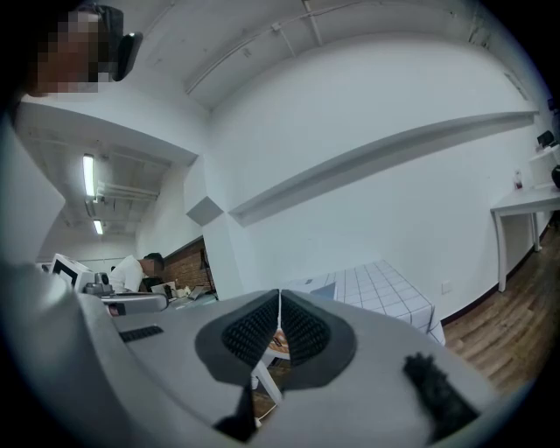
(1) Which is nearer in depth, the spot at pixel (398, 166) or the spot at pixel (216, 174)?
Solution: spot at pixel (398, 166)
(2) What's the straight distance from the spot at pixel (300, 257) over to the spot at pixel (159, 241)? (in meters) Just the number.
Solution: 2.743
(3) What's the depth to the spot at pixel (177, 148)? (in meters) Just the number.
Solution: 0.957
(4) For this image, determine the depth of the spot at pixel (270, 211). (in meters) Just the number.
Solution: 1.105
